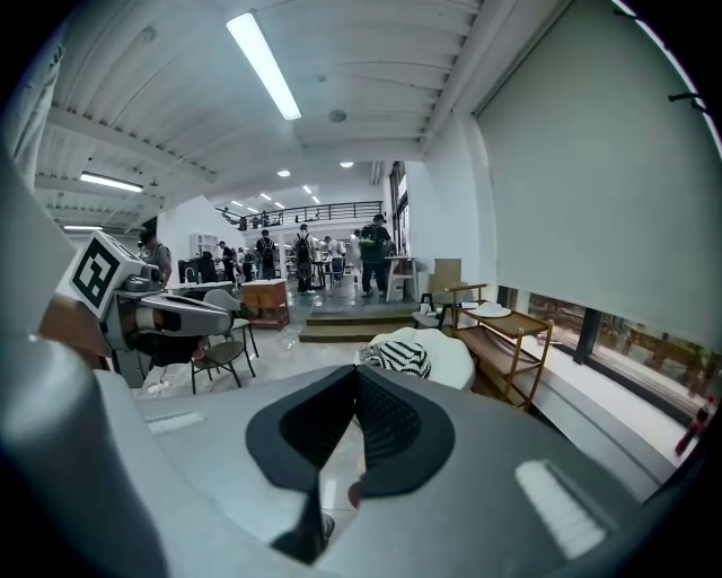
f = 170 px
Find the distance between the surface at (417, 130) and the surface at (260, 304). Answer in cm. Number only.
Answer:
346.2
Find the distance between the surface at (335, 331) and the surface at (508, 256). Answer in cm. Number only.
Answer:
206.0
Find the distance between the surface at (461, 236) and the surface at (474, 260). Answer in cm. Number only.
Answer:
33.0
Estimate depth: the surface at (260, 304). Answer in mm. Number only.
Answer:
2357
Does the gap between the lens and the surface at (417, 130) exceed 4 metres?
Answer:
No.
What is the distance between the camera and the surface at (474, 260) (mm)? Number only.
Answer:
1435
